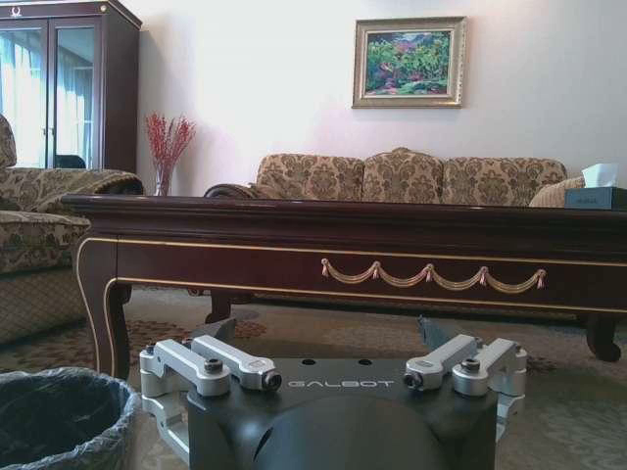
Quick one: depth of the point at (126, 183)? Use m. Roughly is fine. 1.71 m.
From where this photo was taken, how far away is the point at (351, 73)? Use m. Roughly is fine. 2.90 m.
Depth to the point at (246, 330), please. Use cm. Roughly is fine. 162 cm.
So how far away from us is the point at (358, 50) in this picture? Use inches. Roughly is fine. 113 in.
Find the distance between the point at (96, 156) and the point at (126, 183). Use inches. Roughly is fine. 55 in.
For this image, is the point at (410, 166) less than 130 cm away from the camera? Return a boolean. False
